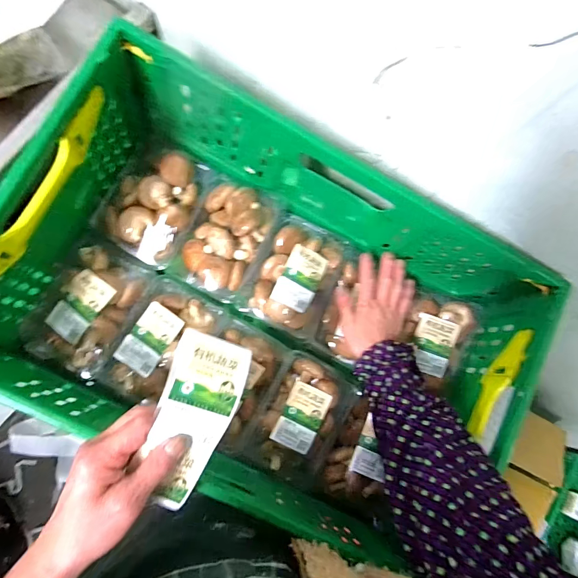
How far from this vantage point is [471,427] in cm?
47.0

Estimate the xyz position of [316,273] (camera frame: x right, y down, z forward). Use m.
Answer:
(0.038, -0.019, 0.548)

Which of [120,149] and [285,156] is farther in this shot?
[120,149]

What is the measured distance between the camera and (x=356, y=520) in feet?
1.617

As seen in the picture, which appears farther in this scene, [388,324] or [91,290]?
[388,324]

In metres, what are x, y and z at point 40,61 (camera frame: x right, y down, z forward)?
(-0.296, -0.267, 0.460)

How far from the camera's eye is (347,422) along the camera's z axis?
1.770ft

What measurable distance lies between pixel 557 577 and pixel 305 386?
31.3 centimetres

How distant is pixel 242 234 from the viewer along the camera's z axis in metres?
0.543

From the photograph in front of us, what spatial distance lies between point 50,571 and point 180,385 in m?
0.152

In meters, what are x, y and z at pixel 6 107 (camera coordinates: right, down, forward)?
(-0.373, -0.235, 0.501)

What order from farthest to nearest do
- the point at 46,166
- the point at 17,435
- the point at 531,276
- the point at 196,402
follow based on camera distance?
the point at 17,435 → the point at 531,276 → the point at 46,166 → the point at 196,402

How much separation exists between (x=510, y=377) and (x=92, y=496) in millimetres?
469

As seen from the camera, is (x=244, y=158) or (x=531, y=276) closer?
(x=531, y=276)

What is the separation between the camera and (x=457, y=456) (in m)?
0.359

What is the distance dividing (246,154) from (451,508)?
0.479m

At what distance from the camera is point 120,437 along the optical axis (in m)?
0.260

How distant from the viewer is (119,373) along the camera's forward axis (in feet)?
1.594

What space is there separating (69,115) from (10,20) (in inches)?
5.93

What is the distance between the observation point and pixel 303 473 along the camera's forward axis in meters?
0.525

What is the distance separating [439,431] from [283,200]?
0.372 meters

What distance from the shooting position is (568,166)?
374mm

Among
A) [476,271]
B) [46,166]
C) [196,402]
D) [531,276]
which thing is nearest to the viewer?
[196,402]
